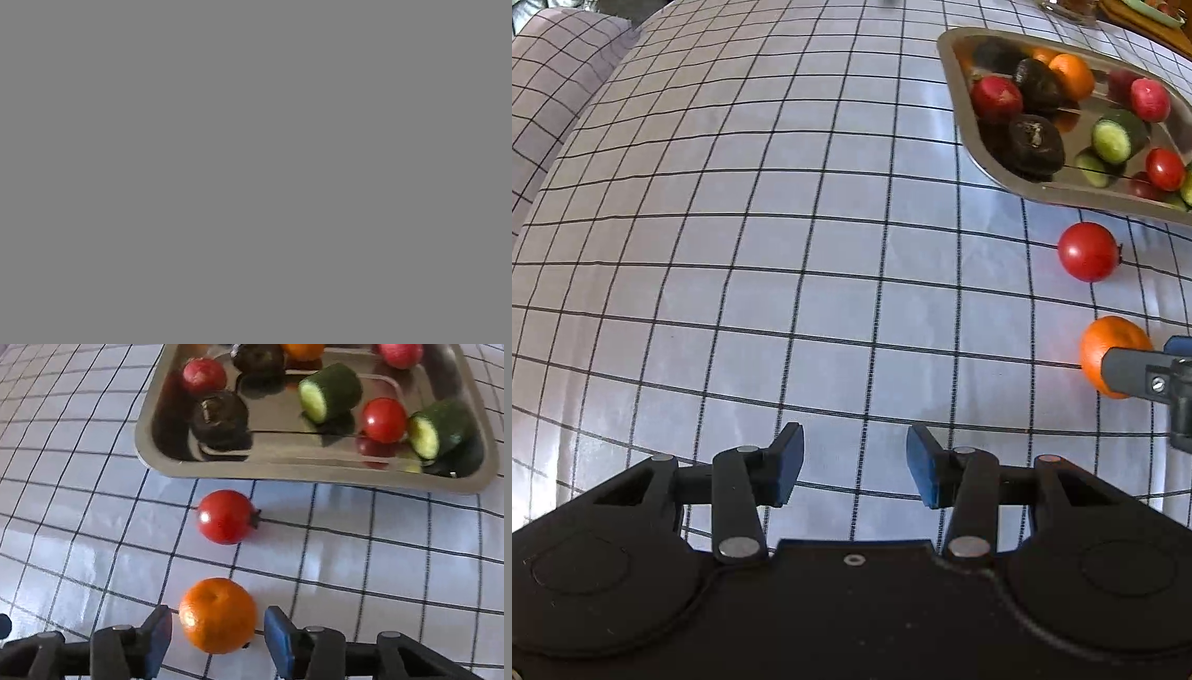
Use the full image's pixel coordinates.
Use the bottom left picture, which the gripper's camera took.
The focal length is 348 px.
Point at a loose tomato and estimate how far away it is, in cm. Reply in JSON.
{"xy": [225, 516], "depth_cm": 20.2}
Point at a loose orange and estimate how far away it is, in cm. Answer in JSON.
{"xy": [218, 615], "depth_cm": 17.5}
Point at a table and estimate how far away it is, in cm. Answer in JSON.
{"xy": [396, 595], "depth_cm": 19.0}
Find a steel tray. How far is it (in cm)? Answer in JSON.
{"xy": [303, 472], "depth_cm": 19.6}
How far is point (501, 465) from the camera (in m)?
0.203
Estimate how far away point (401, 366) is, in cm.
23.9
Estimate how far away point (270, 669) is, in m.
0.189
